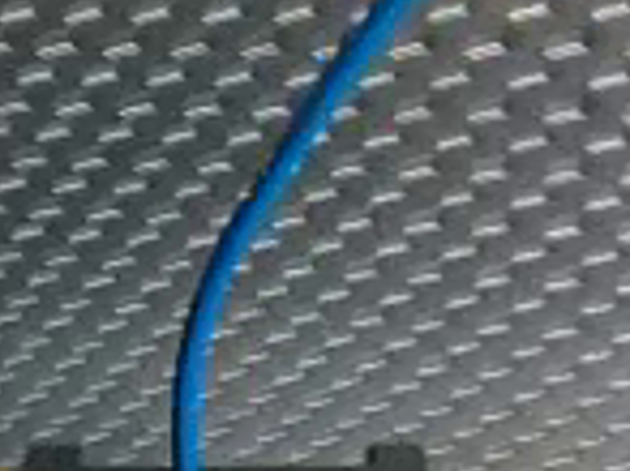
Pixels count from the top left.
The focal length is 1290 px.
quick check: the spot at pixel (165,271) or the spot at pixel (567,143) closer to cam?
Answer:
the spot at pixel (567,143)
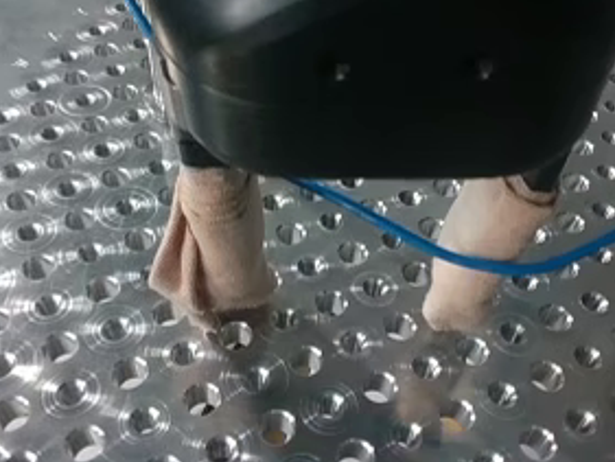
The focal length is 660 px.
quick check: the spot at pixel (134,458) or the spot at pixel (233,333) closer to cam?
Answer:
the spot at pixel (134,458)
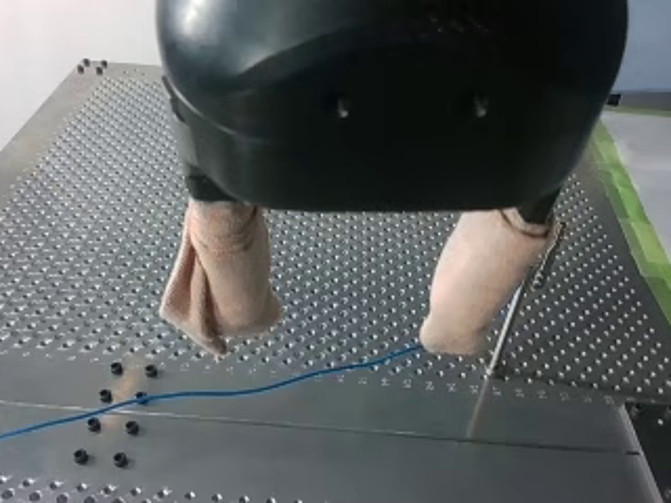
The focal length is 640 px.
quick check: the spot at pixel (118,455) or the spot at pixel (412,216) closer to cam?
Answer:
the spot at pixel (118,455)
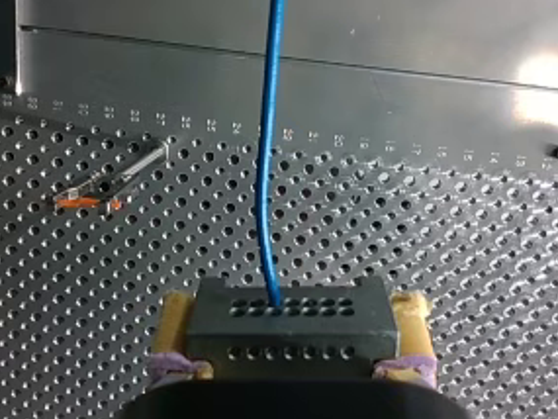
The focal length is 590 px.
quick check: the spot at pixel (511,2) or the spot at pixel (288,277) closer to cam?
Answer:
the spot at pixel (511,2)
